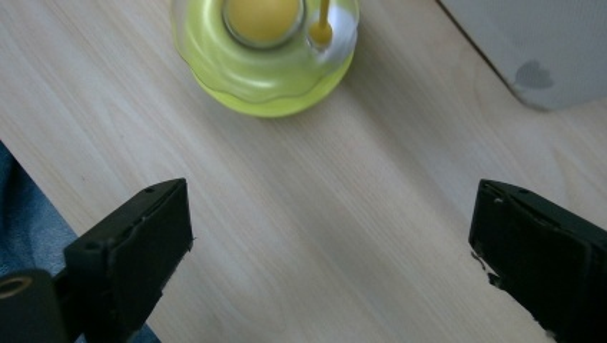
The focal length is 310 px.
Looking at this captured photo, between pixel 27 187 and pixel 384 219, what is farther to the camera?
pixel 27 187

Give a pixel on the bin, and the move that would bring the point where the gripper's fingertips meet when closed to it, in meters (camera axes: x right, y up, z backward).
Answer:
(528,49), offset (0.107, 0.069, -0.046)

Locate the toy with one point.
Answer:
(265, 55)

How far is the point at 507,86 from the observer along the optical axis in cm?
19.0

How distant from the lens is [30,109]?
0.621ft

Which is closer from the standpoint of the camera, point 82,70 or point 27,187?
point 82,70

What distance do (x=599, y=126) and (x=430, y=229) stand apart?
121 mm

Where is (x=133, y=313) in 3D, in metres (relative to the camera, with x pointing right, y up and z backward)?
(-0.036, -0.030, -0.065)

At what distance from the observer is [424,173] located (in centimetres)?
18.8

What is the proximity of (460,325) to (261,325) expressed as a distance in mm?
119

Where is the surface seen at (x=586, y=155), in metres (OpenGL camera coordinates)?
(0.173, 0.010, -0.188)

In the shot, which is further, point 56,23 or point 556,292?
point 56,23

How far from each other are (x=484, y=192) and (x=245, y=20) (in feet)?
0.364

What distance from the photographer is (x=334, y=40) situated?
139 mm

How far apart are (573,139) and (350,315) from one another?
0.173 metres

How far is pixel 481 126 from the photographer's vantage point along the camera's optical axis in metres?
0.189

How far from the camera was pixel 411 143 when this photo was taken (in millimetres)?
189

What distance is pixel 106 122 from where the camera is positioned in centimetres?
18.9

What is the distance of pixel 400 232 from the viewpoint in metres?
0.187
